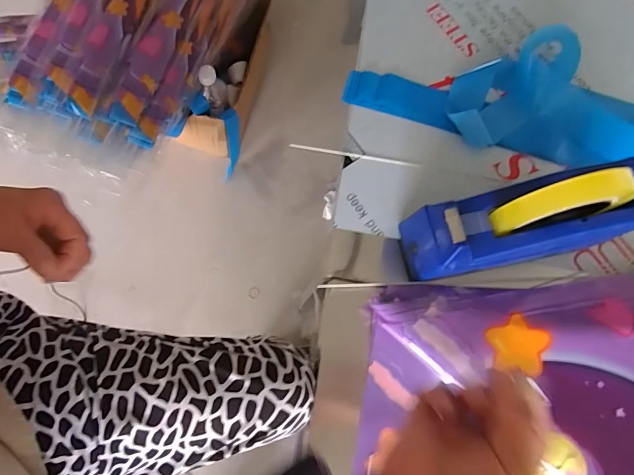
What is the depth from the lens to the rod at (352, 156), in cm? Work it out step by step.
Edges: (288, 146), (414, 166)
Real size across the line of sight ≈ 15.3 cm
Size in the image = sqrt((414 - 288)^2 + (166 - 146)^2) = 128 px
Focal length ≈ 390 px
Distance from the camera = focal length * real size / size in the image = 390 * 15.3 / 128 = 46.6 cm
